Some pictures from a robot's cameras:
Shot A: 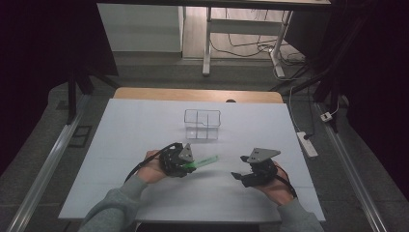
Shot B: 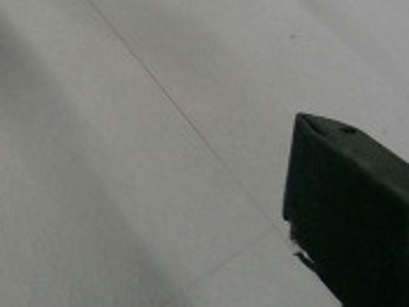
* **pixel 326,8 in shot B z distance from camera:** 22.9 centimeters
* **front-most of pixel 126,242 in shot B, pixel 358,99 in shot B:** Pixel 126,242 in shot B
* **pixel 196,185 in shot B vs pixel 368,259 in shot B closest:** Pixel 368,259 in shot B
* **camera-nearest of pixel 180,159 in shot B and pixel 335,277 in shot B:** Pixel 335,277 in shot B
